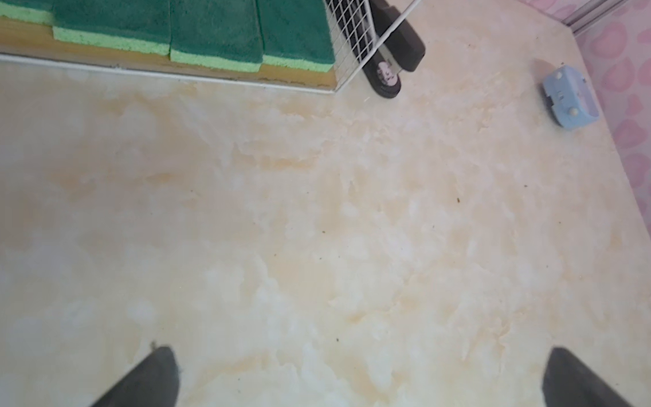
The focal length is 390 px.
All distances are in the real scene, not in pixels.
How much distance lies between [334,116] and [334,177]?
6.0 cm

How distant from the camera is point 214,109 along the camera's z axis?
0.320 metres

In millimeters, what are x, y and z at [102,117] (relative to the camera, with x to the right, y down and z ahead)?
(-156, -58, 280)

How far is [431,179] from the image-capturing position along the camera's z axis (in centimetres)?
41.4

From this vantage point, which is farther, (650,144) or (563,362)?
(650,144)

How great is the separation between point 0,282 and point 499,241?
0.433 metres

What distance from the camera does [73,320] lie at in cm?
24.7

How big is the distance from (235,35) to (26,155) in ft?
0.522

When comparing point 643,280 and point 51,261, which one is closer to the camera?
point 51,261

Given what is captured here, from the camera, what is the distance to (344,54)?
1.328 ft

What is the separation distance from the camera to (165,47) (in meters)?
0.284

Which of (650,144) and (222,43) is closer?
(222,43)

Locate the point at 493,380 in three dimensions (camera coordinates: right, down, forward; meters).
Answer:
(0.162, 0.156, 0.381)

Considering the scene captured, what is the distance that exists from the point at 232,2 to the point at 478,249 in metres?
0.338

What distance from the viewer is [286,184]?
333 mm

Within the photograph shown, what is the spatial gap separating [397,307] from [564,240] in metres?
0.300

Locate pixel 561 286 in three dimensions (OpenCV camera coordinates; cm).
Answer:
(29.5, 9.5, 47.1)

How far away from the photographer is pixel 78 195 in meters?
0.262

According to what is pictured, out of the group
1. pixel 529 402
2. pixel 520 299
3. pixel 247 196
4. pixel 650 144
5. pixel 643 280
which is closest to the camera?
pixel 247 196

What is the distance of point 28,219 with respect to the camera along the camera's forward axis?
24.8 centimetres

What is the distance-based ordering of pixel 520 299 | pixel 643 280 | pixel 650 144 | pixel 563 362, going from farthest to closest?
pixel 650 144 → pixel 643 280 → pixel 520 299 → pixel 563 362

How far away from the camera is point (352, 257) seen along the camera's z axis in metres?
0.343

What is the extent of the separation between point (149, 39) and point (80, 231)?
129 mm
